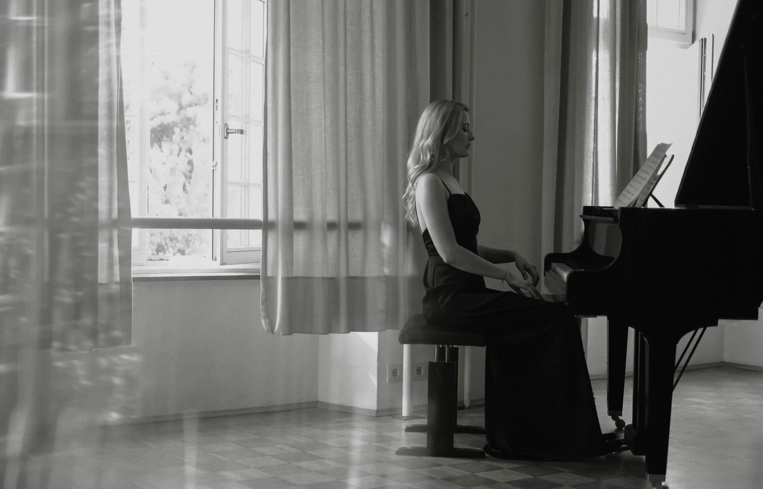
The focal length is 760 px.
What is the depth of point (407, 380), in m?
3.633
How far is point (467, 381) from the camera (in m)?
3.871
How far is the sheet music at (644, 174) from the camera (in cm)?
283.6
